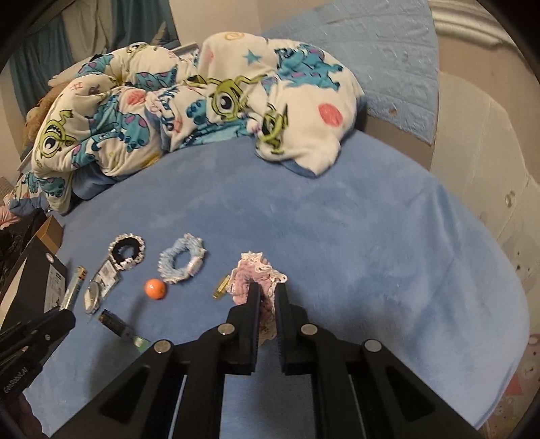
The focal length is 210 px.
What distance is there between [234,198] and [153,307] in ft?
0.630

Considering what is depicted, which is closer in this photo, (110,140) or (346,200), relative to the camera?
(346,200)

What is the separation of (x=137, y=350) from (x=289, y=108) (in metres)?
0.427

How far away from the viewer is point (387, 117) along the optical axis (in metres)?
0.420

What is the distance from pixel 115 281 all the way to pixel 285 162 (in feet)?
1.078

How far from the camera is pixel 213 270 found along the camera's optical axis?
22.5cm

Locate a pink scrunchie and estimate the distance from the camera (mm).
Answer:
(251, 274), 130 mm

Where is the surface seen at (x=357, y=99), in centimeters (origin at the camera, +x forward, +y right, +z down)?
(41.7, 23.7, -34.7)

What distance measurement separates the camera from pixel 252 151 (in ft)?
1.340

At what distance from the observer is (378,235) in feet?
0.651

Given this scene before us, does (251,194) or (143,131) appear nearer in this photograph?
(251,194)

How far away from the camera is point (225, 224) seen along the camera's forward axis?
27.3 cm

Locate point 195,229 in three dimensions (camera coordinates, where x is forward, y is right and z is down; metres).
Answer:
(0.282, -0.099, -0.006)

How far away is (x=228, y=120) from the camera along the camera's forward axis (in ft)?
1.771

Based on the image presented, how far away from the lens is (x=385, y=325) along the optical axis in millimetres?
140

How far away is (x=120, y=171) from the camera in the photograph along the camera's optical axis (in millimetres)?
531

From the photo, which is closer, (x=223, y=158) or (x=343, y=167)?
(x=343, y=167)

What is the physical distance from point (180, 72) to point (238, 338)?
82.0 cm
